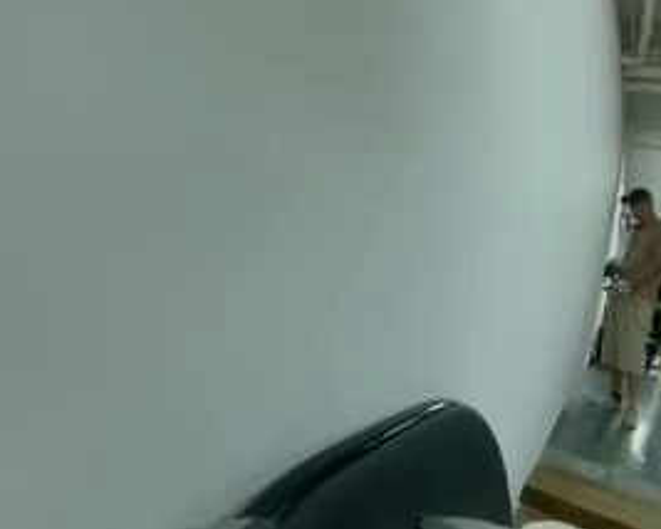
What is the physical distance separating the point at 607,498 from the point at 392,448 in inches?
72.31

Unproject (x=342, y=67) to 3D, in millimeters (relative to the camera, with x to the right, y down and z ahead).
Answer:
(5, -96, 178)

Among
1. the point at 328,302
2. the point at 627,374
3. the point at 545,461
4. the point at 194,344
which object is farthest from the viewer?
the point at 627,374

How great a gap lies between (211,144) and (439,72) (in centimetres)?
18.7

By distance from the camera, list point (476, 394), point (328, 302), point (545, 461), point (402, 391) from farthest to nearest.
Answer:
point (545, 461), point (476, 394), point (402, 391), point (328, 302)

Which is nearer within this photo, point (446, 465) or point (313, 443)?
point (313, 443)

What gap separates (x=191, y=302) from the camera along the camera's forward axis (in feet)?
0.432

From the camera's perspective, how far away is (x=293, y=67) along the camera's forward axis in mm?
156

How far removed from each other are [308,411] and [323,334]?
42 millimetres

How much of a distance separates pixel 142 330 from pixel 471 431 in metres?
0.306

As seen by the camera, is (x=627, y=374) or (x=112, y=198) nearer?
(x=112, y=198)

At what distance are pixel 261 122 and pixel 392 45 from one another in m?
0.109

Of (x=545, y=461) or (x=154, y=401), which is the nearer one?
(x=154, y=401)

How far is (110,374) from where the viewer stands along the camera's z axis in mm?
109

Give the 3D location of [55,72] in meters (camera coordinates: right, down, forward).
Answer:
(-0.077, -0.057, 0.091)

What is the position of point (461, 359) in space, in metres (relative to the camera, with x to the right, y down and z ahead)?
(0.131, 0.093, 0.352)

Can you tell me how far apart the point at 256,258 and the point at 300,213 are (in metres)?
0.031

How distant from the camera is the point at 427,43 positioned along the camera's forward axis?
23.2 centimetres

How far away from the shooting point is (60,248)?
97 mm

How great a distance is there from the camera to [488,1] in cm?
30.0

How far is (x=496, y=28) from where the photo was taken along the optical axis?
31.8 centimetres

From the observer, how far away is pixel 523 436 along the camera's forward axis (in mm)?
837

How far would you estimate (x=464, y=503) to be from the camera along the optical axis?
0.908 ft
